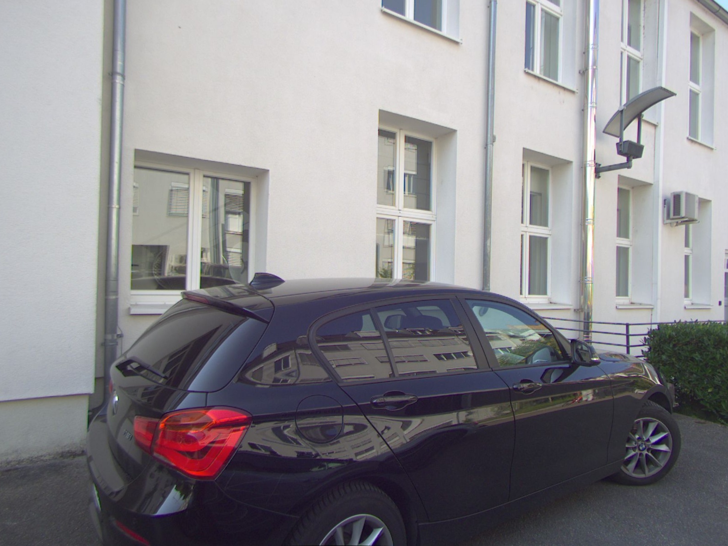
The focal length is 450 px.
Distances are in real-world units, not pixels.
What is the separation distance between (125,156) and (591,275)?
772 cm

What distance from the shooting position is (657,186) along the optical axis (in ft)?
32.3

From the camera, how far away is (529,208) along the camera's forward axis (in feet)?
28.2

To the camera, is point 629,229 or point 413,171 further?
point 629,229

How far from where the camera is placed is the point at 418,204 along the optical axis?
277 inches

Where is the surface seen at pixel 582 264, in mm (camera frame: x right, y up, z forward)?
(3636, 137, 7722)

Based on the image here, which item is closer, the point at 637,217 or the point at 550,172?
the point at 550,172

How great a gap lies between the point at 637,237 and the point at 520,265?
3558 millimetres

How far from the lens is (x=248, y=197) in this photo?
16.8 feet

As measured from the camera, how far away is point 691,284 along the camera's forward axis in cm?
1133

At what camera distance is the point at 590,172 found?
8378 millimetres

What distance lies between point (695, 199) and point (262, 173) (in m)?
11.2

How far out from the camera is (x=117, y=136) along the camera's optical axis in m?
3.98

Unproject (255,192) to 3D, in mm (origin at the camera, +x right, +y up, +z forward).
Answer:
(-1233, 870, 4984)

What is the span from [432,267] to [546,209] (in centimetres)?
297

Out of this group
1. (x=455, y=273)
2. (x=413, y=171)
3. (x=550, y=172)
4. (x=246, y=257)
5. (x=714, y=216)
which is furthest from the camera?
(x=714, y=216)

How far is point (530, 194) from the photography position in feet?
28.1

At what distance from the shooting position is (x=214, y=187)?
6660mm

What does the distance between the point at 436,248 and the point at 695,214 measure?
8.47 m

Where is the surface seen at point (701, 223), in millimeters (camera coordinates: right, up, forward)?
(8056, 1130, 11216)

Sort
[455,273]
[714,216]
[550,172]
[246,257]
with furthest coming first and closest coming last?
[714,216], [550,172], [455,273], [246,257]

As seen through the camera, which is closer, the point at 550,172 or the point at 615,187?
the point at 550,172

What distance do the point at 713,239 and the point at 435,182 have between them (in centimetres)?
889
